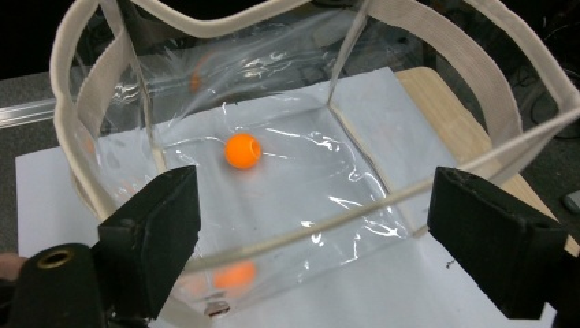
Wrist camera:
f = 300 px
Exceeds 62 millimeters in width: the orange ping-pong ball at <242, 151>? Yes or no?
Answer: No
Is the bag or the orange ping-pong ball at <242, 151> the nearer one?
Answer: The orange ping-pong ball
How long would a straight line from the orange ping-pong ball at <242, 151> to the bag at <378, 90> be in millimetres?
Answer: Around 225 millimeters
